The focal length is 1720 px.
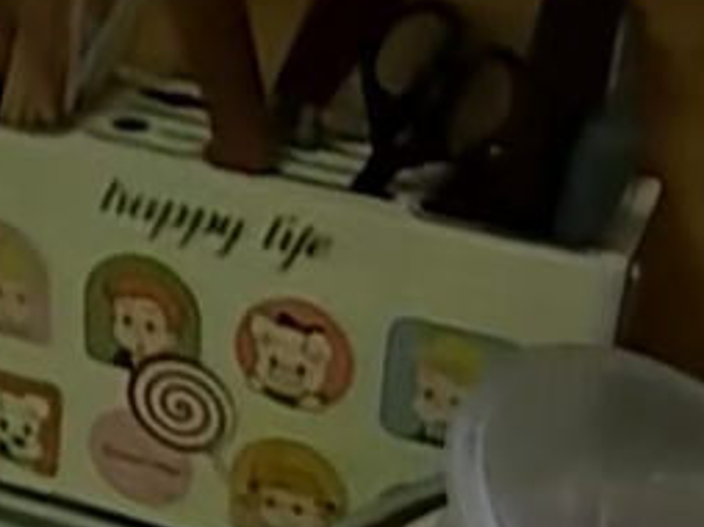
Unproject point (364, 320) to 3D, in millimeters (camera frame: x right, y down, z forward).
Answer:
(5, 25, 748)

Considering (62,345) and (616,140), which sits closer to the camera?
(616,140)

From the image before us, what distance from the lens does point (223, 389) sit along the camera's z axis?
779 millimetres

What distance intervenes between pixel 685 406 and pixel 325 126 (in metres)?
0.241

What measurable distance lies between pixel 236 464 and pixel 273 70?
0.191 metres

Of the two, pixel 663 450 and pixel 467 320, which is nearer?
pixel 663 450

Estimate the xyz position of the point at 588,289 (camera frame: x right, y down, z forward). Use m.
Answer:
(0.097, 0.011, 0.709)

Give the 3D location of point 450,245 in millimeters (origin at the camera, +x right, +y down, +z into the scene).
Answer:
(40, -7, 709)

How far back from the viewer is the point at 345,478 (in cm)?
77.7

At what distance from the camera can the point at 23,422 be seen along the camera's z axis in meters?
0.826

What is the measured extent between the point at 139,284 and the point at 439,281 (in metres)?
0.135

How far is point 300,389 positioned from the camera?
76.2cm

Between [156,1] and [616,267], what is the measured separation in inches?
8.82

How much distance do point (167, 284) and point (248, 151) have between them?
0.244ft

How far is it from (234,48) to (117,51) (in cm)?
8.6

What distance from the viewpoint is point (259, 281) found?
740mm

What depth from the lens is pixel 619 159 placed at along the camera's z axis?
0.641 m

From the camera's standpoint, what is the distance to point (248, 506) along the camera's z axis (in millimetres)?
818

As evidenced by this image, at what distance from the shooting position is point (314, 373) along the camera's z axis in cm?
75.4

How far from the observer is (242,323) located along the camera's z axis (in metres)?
0.753
